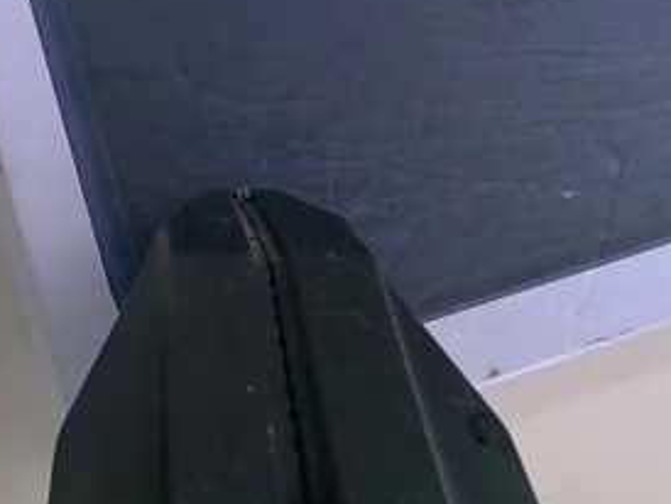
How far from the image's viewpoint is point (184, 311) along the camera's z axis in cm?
7.1

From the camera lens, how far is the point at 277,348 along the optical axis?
7.1 centimetres

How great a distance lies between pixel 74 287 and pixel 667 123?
72 millimetres

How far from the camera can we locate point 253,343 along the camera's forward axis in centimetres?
7.0

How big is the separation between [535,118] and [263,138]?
0.106ft

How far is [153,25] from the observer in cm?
9.9

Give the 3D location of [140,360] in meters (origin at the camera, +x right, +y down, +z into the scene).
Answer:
(-0.014, 0.008, 0.069)

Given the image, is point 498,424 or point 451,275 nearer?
point 498,424

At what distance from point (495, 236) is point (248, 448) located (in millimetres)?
55

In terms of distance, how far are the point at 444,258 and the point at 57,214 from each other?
0.042 meters

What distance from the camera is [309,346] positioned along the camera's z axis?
0.070 m

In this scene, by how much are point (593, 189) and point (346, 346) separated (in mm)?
55

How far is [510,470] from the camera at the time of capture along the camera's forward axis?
0.226ft

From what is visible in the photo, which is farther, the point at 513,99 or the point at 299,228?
the point at 513,99

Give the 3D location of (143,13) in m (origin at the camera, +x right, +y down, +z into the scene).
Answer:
(-0.020, -0.025, 0.099)

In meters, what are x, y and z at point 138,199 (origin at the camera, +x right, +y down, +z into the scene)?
(-0.020, -0.005, 0.095)

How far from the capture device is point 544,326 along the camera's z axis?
0.111 m

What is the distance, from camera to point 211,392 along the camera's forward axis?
6.6 cm

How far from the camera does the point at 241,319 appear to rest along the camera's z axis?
72 mm

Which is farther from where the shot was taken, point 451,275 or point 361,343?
point 451,275
